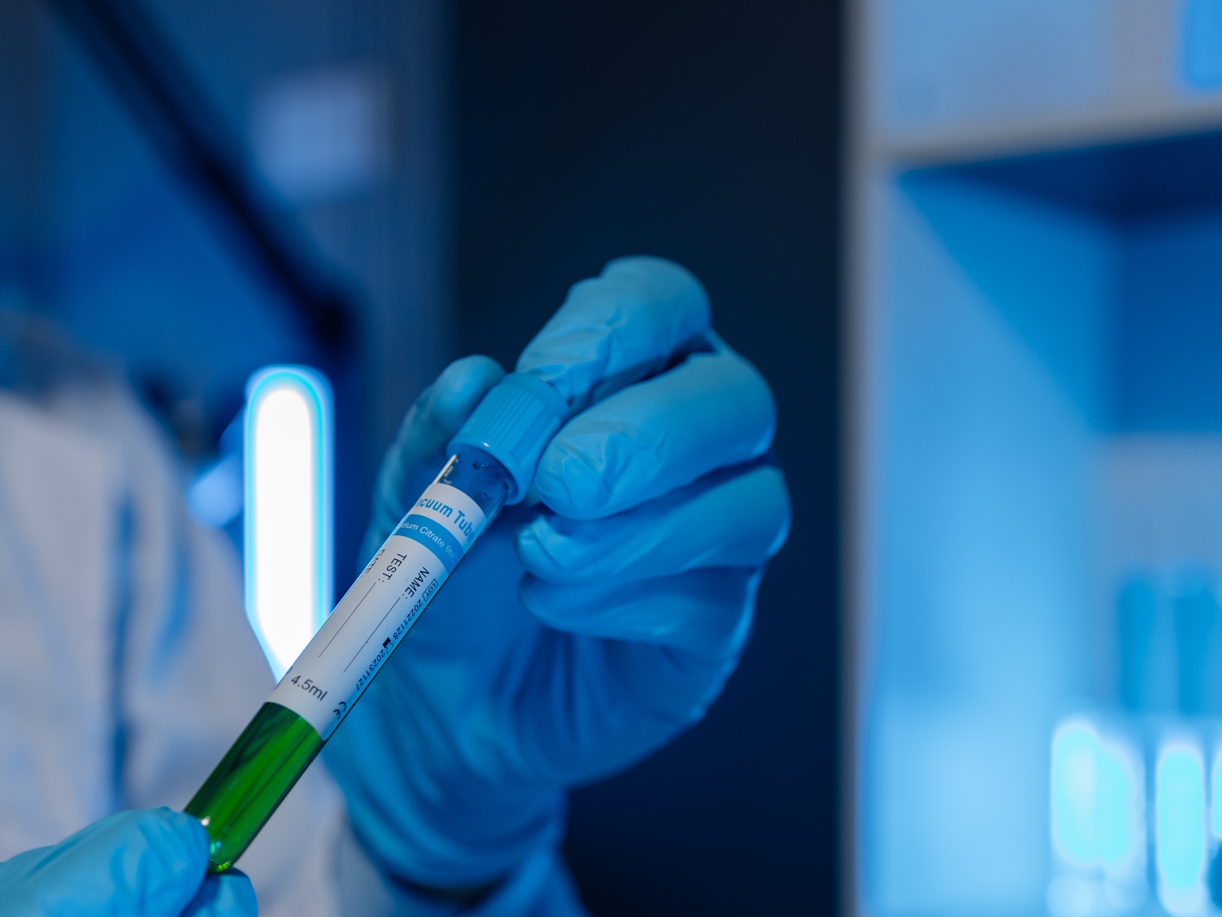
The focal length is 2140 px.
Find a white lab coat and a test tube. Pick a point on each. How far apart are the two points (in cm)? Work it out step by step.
White lab coat: pixel (78, 669), depth ≈ 72.3 cm
Test tube: pixel (376, 614), depth ≈ 42.2 cm
Difference in the image plane ≈ 12.7 cm
Depth difference = 72.3 - 42.2 = 30.1 cm
Straight-line distance = √(difference in the image plane² + depth difference²) = √(12.7² + 30.1²) = 32.7 cm
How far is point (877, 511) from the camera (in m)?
0.891
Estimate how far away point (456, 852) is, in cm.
57.0
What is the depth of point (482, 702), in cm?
53.0
